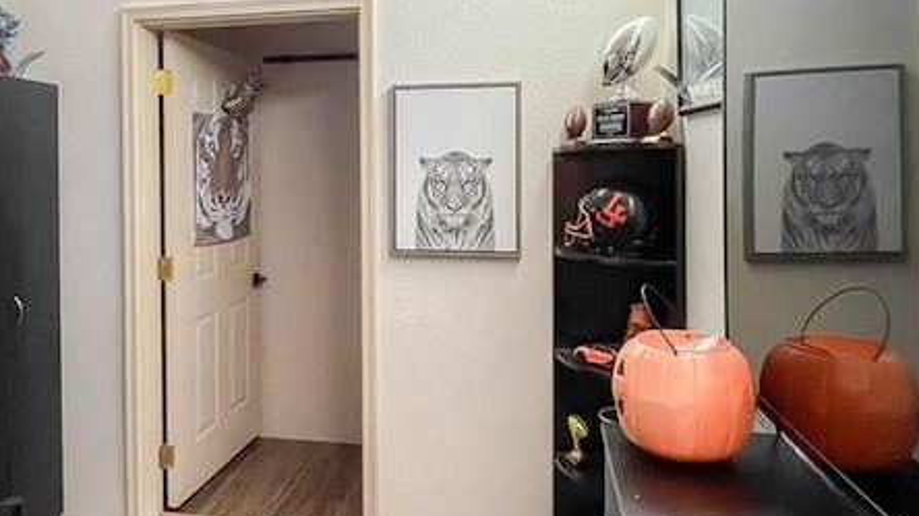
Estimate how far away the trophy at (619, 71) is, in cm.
233.2
